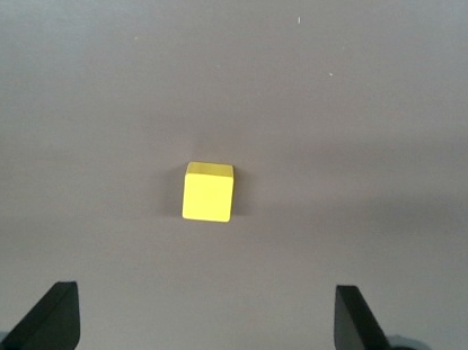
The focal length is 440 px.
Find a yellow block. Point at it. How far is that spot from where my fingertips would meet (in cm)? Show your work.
Where the fingertips would meet: at (210, 296), depth ~ 16.4 cm
Yellow block: at (208, 181), depth ~ 44.2 cm
Ahead = object depth - fingertip depth = 44.2 - 16.4 = 27.8 cm
Right of the fingertips ~ -2.1 cm
Down from the fingertips ~ -1.5 cm
Straight-line distance = sqrt(ahead**2 + right**2 + down**2) = sqrt(27.8**2 + (-2.1)**2 + (-1.5)**2) = 27.9 cm
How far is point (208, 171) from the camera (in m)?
0.457
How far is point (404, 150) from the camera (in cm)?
49.3
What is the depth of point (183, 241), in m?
0.508
